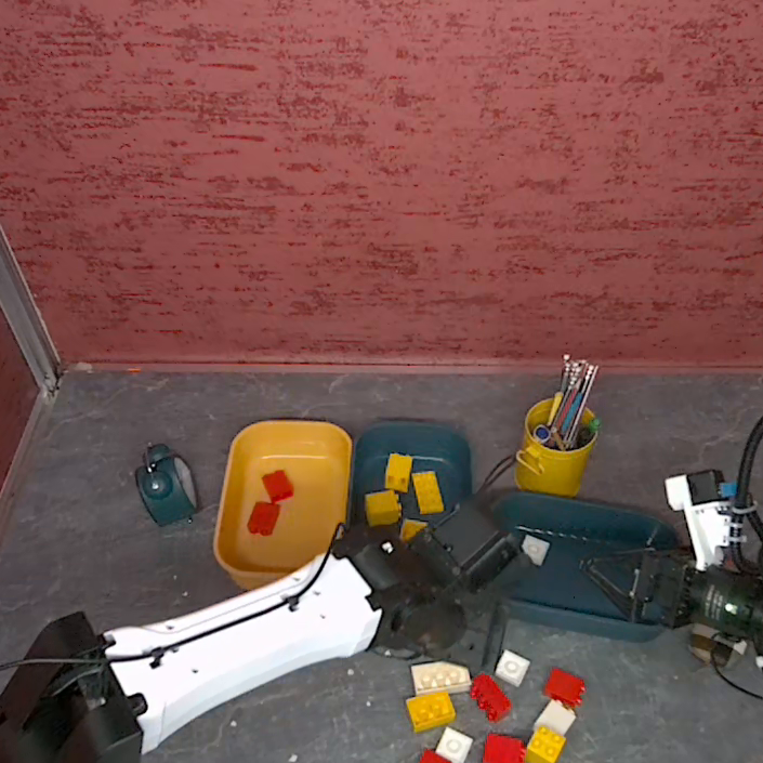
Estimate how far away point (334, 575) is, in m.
0.558
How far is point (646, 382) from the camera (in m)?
1.244
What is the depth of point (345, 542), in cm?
58.0
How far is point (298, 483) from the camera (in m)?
1.088
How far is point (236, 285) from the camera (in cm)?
115.5
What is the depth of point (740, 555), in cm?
72.6
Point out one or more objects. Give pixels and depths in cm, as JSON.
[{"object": "yellow lego", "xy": [433, 710], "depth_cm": 88.9}, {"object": "small teal bottle", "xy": [168, 481], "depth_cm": 100.6}, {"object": "pens in cup", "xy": [579, 379], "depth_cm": 101.0}, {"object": "white lego", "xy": [556, 715], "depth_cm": 88.3}, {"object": "red lego", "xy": [500, 754], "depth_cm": 86.1}, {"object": "yellow pen cup", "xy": [553, 459], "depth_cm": 101.9}]
